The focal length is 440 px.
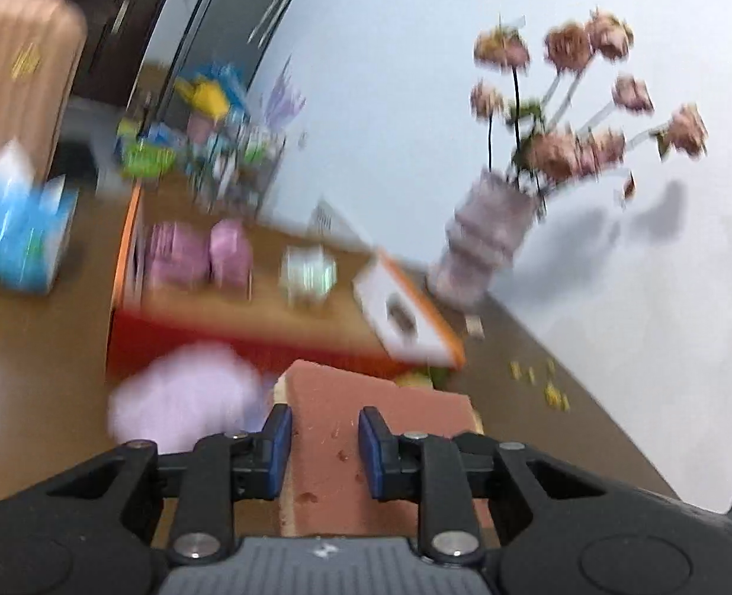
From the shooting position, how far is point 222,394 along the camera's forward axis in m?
0.27

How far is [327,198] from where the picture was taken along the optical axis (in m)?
1.69

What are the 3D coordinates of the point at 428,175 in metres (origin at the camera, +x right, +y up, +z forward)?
(0.185, 0.354, 1.251)

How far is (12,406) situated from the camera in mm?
218

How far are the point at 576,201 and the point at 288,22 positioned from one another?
8.019ft

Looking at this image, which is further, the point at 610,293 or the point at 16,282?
the point at 610,293

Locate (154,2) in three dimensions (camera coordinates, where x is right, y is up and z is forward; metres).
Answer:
(-2.043, 2.994, 3.339)

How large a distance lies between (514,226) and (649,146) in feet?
1.18

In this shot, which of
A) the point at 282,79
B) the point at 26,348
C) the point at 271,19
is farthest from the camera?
the point at 271,19

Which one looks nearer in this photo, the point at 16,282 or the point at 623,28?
the point at 16,282

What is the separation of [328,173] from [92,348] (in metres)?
1.50

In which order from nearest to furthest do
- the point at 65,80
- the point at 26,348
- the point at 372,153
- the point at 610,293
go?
the point at 26,348, the point at 65,80, the point at 610,293, the point at 372,153

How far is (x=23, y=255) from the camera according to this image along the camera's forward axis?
0.967ft

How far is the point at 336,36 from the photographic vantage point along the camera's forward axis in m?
1.87

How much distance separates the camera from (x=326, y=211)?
1674mm

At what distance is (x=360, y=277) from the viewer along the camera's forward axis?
61.7 centimetres

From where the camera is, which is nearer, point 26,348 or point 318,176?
point 26,348

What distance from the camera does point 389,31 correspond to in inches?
59.75

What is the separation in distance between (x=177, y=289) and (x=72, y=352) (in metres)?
0.15

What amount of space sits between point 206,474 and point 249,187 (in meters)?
2.23

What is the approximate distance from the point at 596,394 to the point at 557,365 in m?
0.10

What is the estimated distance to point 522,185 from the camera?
2.305ft

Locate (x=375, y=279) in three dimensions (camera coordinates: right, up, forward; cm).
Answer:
(1.3, 2.4, 59.7)
